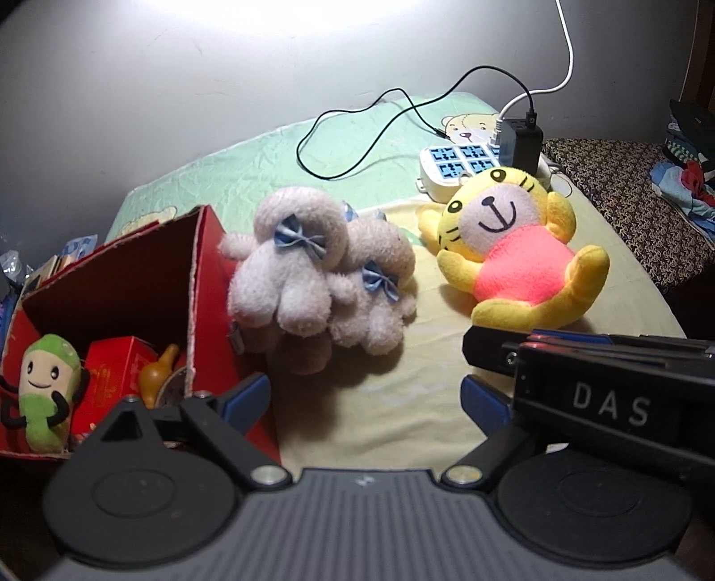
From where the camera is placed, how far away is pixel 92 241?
1.679ft

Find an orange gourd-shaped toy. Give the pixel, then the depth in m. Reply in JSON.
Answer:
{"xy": [156, 375], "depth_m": 0.258}

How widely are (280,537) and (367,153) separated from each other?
1.503ft

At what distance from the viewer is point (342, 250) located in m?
0.255

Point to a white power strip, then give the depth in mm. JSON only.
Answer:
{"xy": [451, 170], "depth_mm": 374}

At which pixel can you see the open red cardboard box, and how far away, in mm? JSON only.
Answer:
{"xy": [134, 286], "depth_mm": 267}

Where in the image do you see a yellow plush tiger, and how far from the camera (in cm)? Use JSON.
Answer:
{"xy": [514, 250], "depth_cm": 25.4}

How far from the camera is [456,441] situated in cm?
23.7

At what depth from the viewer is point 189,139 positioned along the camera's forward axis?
51.8 centimetres

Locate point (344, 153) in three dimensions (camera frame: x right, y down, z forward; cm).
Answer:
(-3.7, -22.0, 47.8)

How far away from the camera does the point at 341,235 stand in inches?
9.70

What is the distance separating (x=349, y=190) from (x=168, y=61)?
0.417 metres

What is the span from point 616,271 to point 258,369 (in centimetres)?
38.5

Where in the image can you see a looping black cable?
(357, 147)

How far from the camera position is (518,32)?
475 millimetres

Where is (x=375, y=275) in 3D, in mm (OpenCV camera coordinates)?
(5, -17, 271)

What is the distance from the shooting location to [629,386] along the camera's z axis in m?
0.050

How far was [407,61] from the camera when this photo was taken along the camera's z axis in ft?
1.676

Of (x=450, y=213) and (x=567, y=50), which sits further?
(x=567, y=50)

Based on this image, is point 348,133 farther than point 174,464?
Yes

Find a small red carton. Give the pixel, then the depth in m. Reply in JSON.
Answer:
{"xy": [116, 371], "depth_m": 0.250}

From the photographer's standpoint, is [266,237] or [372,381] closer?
[266,237]

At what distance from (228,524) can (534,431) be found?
7.7cm
